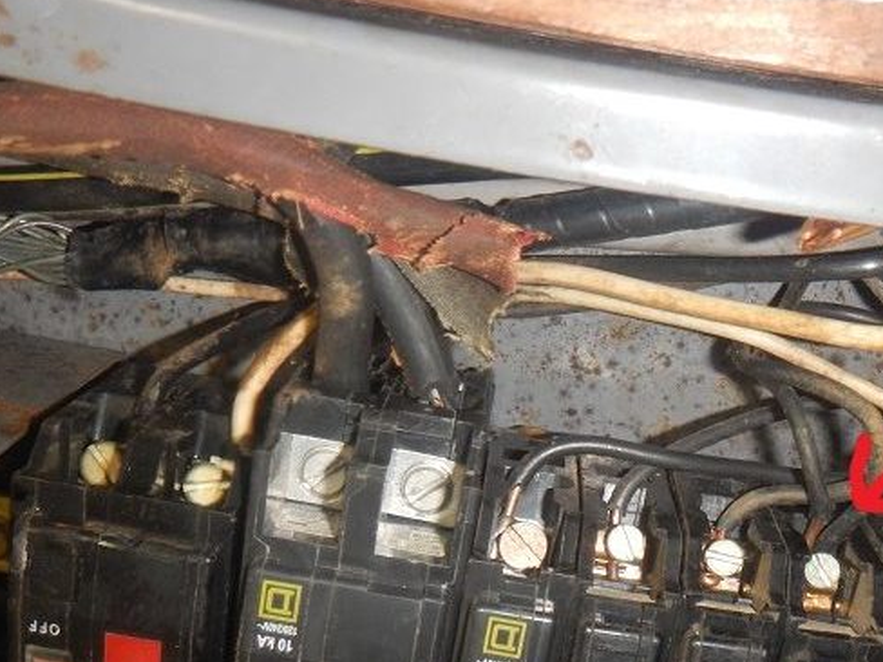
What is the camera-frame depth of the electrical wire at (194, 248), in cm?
24.4
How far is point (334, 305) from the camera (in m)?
0.226
